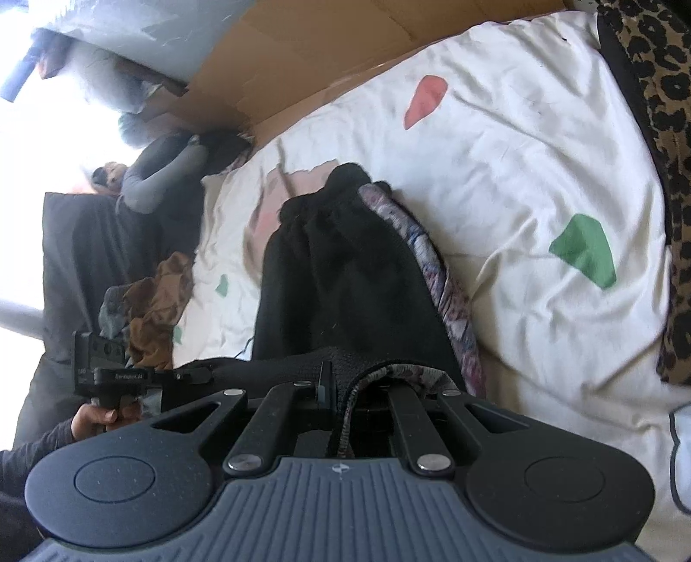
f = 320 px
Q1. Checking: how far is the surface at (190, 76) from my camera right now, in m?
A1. 0.576 m

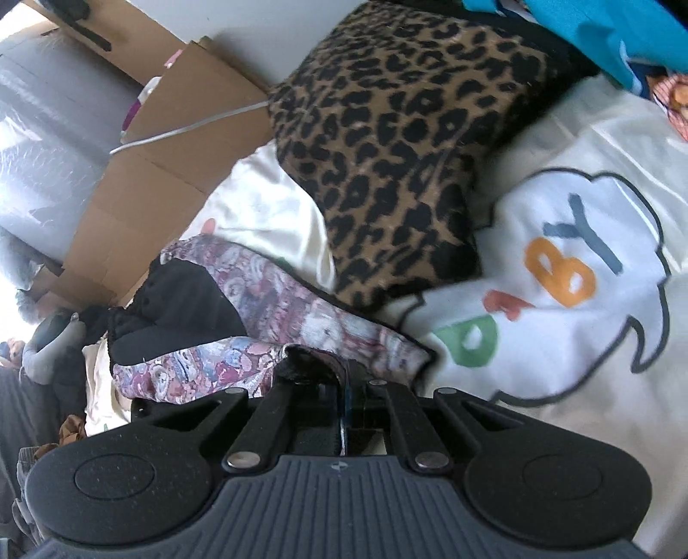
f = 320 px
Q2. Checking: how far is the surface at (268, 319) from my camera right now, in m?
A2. 0.256 m

